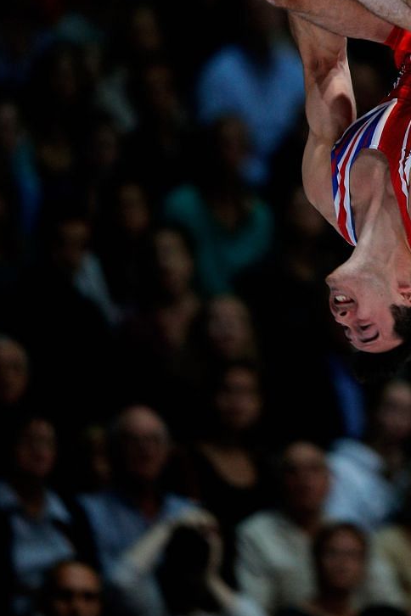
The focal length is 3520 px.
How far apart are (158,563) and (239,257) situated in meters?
4.94

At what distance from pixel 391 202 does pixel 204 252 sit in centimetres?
843

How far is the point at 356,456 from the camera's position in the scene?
17.8m

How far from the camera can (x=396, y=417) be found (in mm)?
18043

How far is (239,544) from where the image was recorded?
15885 millimetres

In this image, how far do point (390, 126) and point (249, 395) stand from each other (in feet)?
19.0

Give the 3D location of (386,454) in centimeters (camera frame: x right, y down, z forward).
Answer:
(93, 75, 1811)

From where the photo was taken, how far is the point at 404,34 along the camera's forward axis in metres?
11.5

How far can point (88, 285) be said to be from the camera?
17.9 metres

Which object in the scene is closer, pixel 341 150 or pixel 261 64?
pixel 341 150

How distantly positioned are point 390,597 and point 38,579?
7.33 ft

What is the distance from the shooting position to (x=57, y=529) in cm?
1507

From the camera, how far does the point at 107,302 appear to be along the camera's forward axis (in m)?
18.2

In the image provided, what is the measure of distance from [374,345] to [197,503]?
5062mm

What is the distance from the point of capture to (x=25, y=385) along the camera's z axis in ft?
52.0

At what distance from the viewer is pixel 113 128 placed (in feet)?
61.4

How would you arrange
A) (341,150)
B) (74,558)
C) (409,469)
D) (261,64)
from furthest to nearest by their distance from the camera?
(261,64)
(409,469)
(74,558)
(341,150)

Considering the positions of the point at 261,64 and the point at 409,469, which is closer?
the point at 409,469

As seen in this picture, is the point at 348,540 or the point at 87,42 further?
the point at 87,42

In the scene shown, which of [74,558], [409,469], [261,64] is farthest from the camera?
[261,64]

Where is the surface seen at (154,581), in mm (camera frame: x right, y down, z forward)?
(-215, 1147, 14781)

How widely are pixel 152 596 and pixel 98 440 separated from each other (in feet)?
4.96

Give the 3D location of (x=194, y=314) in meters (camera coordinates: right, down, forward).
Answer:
(-0.06, 0.03, 18.10)
